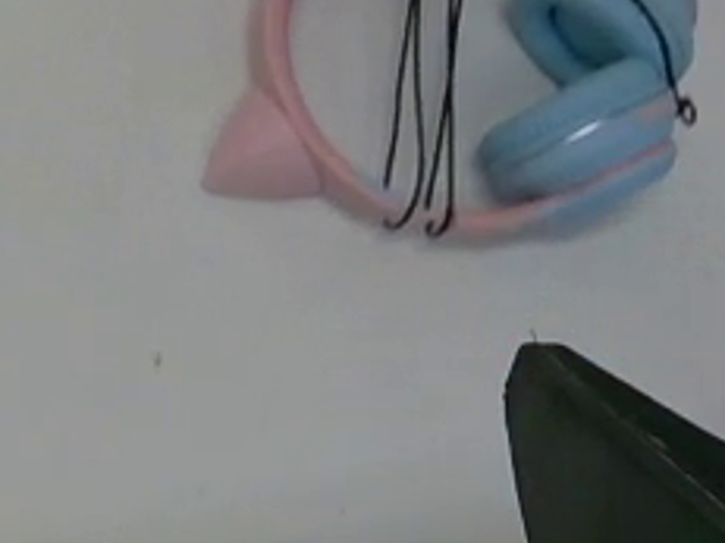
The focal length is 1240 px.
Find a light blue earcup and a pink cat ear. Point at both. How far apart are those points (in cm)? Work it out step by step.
Light blue earcup: at (585, 145), depth ≈ 51.6 cm
Pink cat ear: at (258, 161), depth ≈ 53.3 cm
Offset across the image ≈ 13.6 cm
Depth offset = 53.3 - 51.6 = 1.7 cm
Total distance = sqrt(offset across the image^2 + depth offset^2) = sqrt(13.6^2 + 1.7^2) = 13.7 cm
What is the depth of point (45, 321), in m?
0.492
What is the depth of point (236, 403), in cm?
51.0
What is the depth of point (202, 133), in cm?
53.5
